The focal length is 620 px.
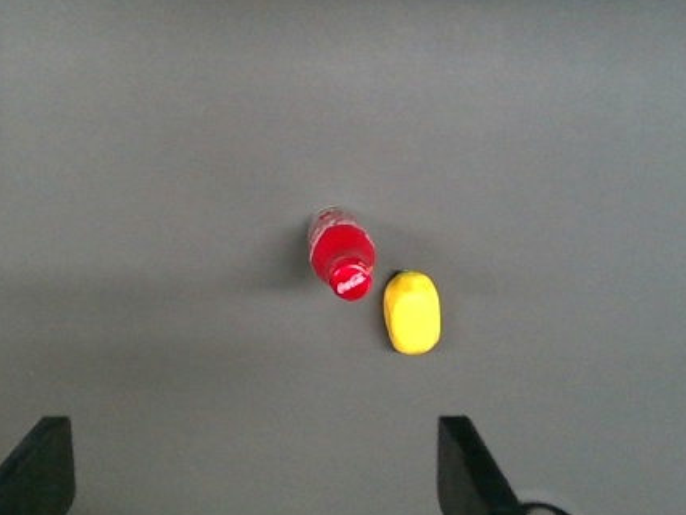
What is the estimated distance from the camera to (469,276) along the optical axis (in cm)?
62.1

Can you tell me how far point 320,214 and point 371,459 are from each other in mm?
262

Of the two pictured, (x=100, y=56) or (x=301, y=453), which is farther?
(x=301, y=453)

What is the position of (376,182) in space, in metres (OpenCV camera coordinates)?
(0.031, -0.072, 0.592)

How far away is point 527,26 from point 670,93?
152mm

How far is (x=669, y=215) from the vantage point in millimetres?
625

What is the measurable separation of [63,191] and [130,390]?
21.0cm

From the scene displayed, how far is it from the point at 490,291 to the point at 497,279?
0.01 meters

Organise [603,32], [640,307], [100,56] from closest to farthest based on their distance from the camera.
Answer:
[100,56], [603,32], [640,307]

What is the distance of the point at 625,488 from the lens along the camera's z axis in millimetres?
687

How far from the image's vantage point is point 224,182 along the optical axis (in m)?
0.58

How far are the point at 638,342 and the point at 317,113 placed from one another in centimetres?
39.5

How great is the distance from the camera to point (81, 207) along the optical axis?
0.57 metres

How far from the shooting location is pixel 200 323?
0.61 m

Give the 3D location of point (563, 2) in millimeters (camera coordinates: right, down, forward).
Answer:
(201, -235, 571)

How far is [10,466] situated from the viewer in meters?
0.11

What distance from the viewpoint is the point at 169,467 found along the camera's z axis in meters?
0.64

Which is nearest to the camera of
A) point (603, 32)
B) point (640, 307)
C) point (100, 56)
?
point (100, 56)

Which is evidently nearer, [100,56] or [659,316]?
[100,56]

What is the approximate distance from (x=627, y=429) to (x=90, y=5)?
2.210 feet

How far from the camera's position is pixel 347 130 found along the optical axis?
579mm

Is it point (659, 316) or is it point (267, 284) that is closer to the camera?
point (267, 284)

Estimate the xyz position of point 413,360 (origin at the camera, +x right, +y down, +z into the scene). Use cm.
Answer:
(6.9, 10.2, 63.5)
